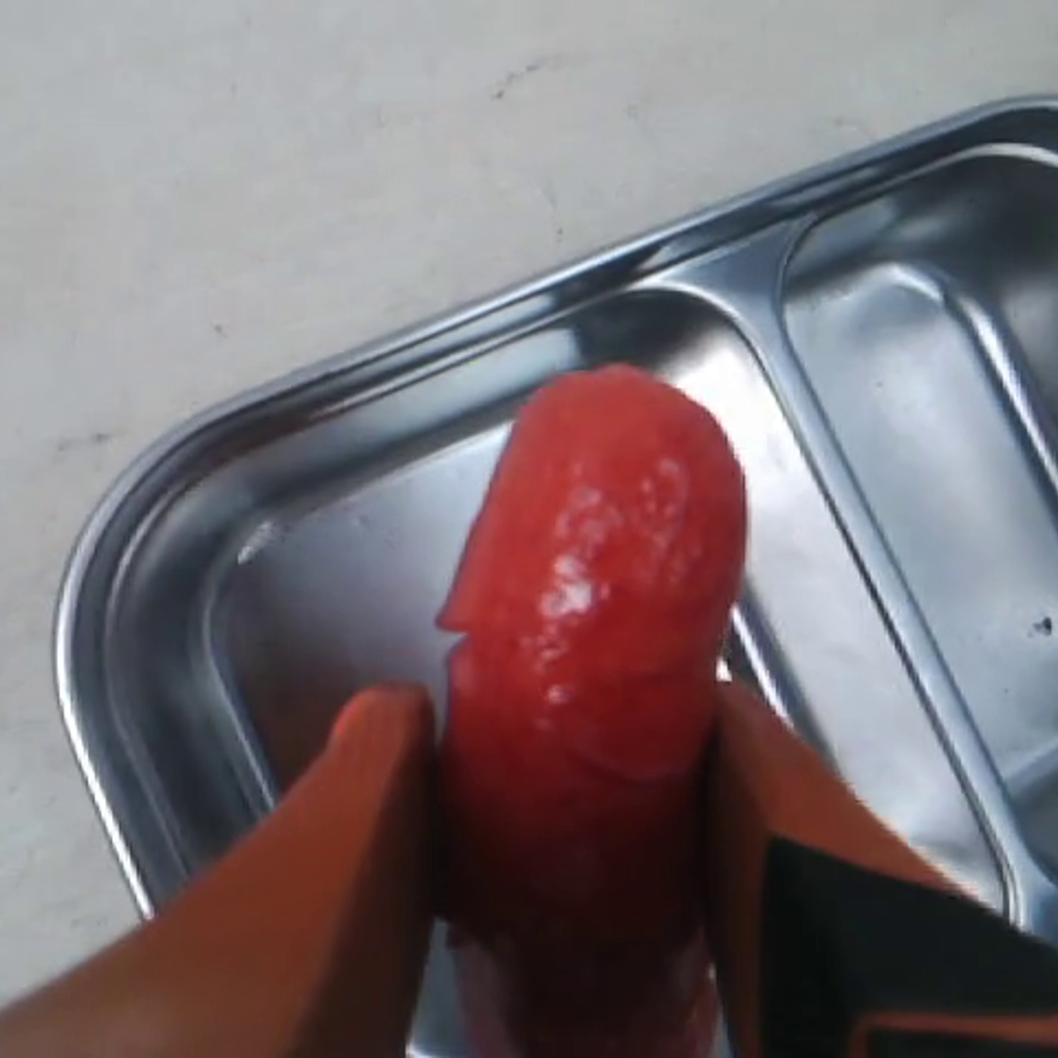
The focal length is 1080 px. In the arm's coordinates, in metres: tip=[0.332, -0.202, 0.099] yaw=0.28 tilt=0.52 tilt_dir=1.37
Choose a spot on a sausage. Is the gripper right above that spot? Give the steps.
Sausage: pixel (598, 530)
Where the gripper would land: (428, 683)
Gap right in the image: about -0.005 m (measured in the arm's xy plane; from this camera angle, the point appears right of the landing spot)
Gap up in the image: about 0.025 m
Image right, in the arm's axes = (cos(yaw), sin(yaw)) = (cos(0.28), sin(0.28)) = (0.961, 0.276)
Image up, in the arm's axes = (-sin(yaw), cos(yaw)) = (-0.276, 0.961)
Move = gap right * image right + gap up * image up = -0.005 * (0.961, 0.276) + 0.025 * (-0.276, 0.961) = (-0.012, 0.023) m
New position = tip + move = (0.332, -0.202) + (-0.012, 0.023) = (0.320, -0.179) m
Length of the move = sqrt((-0.012)^2 + 0.023^2) = 0.026 m
Lined up (within 0.02 m)? 0.026 >= 0.02, so no
